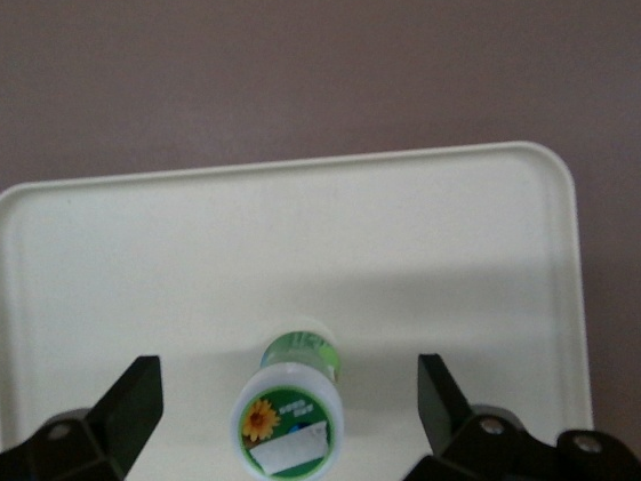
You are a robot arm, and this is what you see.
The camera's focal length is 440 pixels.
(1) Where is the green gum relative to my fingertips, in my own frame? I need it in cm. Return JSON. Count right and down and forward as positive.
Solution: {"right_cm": -0.5, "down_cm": 5.4, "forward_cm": 4.4}
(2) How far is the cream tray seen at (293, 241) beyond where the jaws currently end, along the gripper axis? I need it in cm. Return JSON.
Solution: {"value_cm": 14.2}
